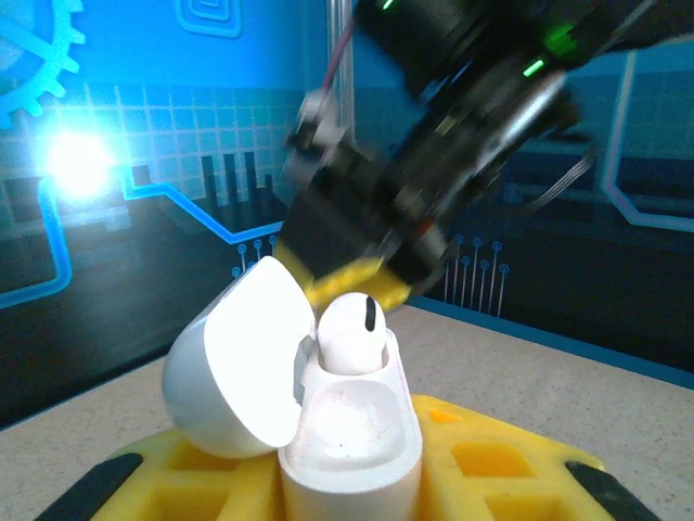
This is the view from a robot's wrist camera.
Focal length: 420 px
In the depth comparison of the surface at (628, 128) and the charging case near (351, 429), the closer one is the charging case near (351, 429).
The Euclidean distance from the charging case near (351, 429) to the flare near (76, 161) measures 24.1 in.
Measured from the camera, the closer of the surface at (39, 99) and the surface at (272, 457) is the surface at (272, 457).
